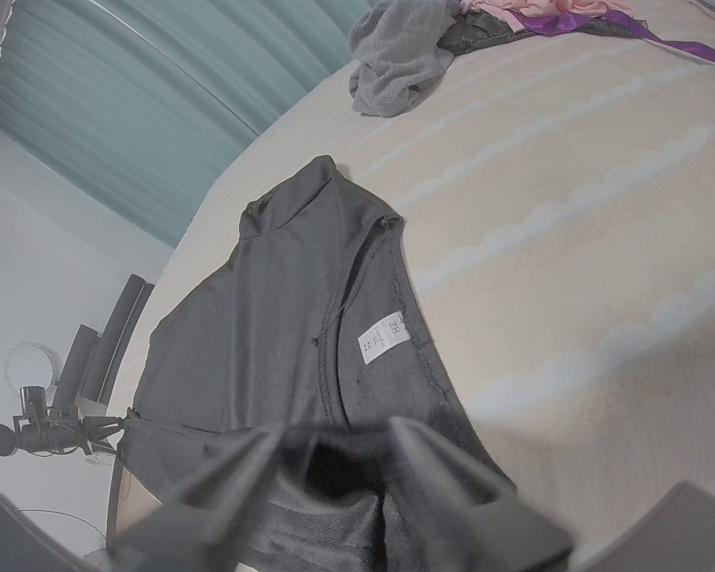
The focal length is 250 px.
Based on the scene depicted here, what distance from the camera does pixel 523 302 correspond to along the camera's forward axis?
0.358ft

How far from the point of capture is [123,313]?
1.585 m

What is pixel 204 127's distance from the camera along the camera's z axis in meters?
1.357

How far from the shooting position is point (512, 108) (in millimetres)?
173

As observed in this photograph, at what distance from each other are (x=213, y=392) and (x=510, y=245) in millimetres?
275

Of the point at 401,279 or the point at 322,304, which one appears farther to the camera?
the point at 322,304

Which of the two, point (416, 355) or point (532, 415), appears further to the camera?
point (416, 355)

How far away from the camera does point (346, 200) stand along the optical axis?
0.701ft

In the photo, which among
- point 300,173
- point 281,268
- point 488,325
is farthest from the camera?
point 300,173

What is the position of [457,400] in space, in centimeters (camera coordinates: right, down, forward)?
(4.6, 5.1, 10.4)

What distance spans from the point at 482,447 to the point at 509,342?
1.88 inches

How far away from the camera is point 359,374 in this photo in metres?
0.141

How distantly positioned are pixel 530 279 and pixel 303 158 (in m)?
0.409

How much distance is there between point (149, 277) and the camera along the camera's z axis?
6.251 ft

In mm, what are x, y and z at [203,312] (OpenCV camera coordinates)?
(-231, 39, 331)

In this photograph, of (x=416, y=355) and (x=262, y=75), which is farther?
(x=262, y=75)

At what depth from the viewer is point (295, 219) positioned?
0.919ft

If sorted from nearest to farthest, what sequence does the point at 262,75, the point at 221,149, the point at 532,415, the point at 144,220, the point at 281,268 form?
the point at 532,415 → the point at 281,268 → the point at 262,75 → the point at 221,149 → the point at 144,220

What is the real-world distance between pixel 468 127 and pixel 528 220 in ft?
0.405

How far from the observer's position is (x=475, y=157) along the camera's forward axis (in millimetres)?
173

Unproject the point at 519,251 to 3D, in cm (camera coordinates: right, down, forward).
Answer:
(8.7, -1.9, 12.2)

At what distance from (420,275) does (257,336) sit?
0.153m

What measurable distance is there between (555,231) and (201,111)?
196.8 cm
